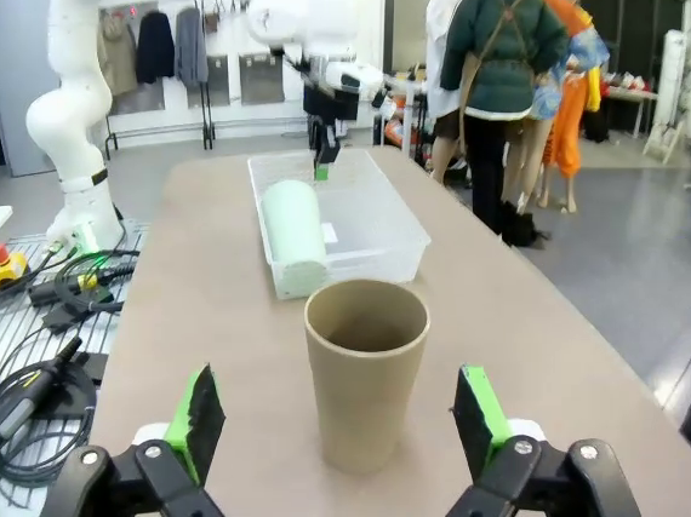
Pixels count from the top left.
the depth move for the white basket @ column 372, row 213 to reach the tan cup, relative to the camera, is closer
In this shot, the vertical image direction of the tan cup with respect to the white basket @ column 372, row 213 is down.
